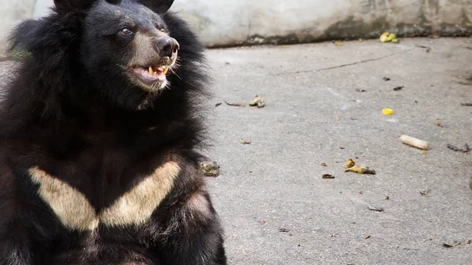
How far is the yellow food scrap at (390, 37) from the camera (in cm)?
1748.4
